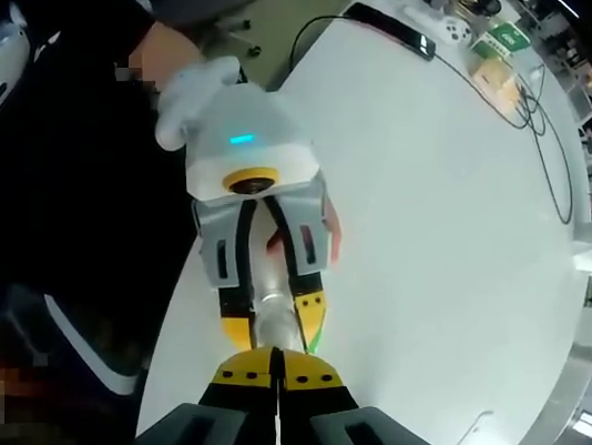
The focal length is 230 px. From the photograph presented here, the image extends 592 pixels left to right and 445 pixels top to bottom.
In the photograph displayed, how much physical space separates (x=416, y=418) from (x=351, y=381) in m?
0.15

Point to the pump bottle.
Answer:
[272, 297]

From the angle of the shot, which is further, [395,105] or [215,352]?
[395,105]

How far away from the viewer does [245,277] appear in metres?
0.15

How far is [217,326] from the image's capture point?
21.5cm

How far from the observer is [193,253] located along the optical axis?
21.8cm

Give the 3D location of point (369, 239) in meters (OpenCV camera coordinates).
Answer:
(0.078, 0.017, 0.238)

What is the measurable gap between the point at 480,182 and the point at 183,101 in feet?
1.20

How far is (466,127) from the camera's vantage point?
271 millimetres

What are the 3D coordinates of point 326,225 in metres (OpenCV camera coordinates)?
(0.021, 0.002, 0.162)

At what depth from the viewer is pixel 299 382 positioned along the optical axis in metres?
0.08

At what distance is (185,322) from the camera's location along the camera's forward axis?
0.693 feet

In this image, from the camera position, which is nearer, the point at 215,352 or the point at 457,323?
the point at 215,352

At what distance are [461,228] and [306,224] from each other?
0.754ft

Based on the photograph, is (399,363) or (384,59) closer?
(399,363)

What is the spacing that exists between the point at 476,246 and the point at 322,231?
0.25 m

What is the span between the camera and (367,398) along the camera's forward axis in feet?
0.72

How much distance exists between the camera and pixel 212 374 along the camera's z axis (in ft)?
0.68
